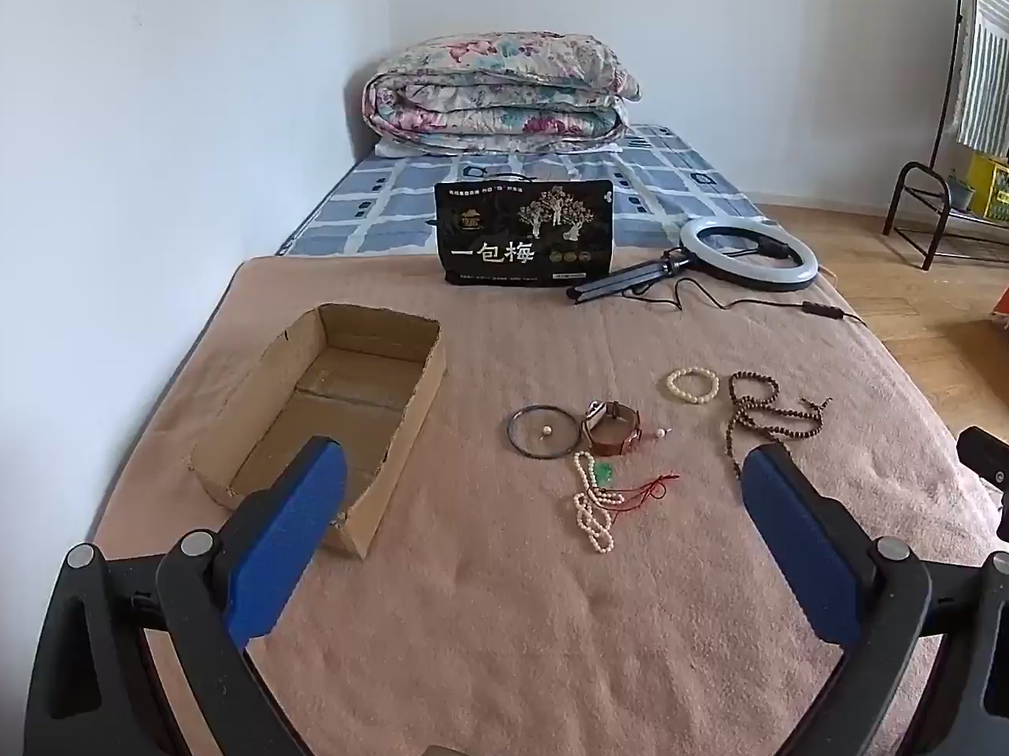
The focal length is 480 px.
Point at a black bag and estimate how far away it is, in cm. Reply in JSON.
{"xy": [500, 233], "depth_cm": 63.3}
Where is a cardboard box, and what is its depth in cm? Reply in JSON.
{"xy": [354, 376], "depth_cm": 49.8}
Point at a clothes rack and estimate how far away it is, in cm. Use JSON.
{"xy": [935, 198], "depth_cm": 151.0}
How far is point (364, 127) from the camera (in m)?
1.286
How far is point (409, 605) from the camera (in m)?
0.301
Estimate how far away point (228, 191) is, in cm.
62.3
